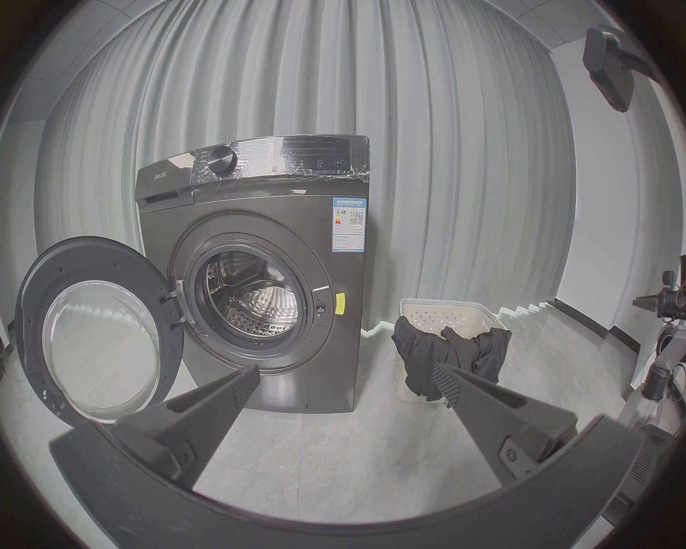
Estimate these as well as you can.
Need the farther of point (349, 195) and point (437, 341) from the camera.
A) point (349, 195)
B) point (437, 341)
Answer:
B)
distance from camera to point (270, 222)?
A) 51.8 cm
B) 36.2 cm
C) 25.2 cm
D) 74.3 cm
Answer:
B)
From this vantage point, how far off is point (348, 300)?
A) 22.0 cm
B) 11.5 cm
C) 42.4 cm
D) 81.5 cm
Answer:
C)
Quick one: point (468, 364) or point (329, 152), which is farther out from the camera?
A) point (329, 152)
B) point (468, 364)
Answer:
B)
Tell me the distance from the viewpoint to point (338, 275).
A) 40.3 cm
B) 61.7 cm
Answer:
A)
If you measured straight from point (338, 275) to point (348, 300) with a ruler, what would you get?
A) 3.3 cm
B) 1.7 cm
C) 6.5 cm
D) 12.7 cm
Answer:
C)
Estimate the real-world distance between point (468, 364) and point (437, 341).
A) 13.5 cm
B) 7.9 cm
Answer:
A)
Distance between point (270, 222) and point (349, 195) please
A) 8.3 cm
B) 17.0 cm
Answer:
B)
